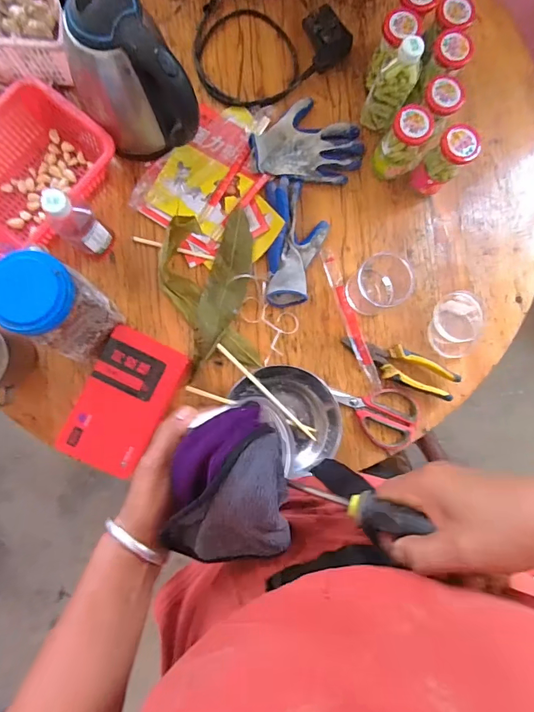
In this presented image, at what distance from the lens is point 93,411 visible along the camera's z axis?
599 millimetres

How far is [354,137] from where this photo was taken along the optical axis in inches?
27.22

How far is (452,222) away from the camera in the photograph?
71.6cm

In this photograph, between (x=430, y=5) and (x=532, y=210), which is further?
(x=532, y=210)

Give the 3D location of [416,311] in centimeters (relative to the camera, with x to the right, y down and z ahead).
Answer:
(25.7, -7.8, 70.7)

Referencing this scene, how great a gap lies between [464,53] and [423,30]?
0.267ft

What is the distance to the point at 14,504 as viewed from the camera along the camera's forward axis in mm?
1250

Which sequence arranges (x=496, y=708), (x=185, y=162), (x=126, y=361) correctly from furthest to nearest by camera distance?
(x=185, y=162) > (x=126, y=361) > (x=496, y=708)

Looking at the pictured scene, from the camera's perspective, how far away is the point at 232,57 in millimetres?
703

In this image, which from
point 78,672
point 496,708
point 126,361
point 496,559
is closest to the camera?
point 496,708

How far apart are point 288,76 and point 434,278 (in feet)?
1.45

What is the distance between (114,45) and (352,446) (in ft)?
2.15

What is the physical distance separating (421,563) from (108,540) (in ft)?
0.79

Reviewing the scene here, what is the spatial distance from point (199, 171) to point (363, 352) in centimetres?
41.1

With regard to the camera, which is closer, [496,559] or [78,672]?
[496,559]

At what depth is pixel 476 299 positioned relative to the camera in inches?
27.69

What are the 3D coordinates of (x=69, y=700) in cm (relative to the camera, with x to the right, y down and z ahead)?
(-13.6, 23.6, 28.6)

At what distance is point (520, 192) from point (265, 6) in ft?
1.82

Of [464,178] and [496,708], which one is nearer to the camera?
[496,708]

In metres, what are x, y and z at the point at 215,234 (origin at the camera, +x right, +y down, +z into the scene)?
(-0.086, -0.203, 0.678)

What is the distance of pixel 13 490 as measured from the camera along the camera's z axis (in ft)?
4.09

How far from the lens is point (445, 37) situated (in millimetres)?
593

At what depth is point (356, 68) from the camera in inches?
27.92
